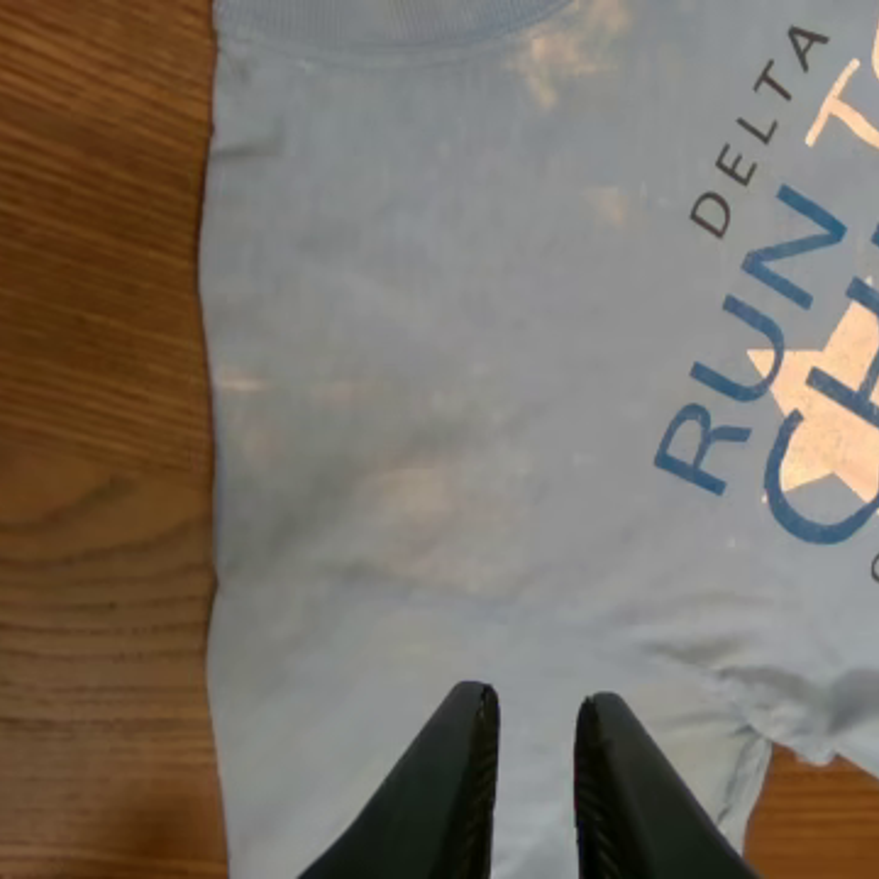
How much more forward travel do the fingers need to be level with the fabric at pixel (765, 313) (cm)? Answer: 19.8cm.
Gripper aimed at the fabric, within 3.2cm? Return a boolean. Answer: False
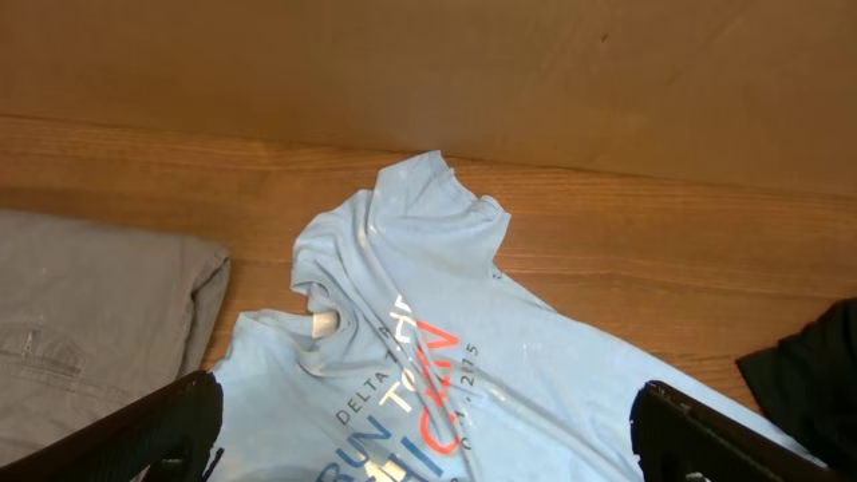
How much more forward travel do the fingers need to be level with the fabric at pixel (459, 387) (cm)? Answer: 30.1cm.
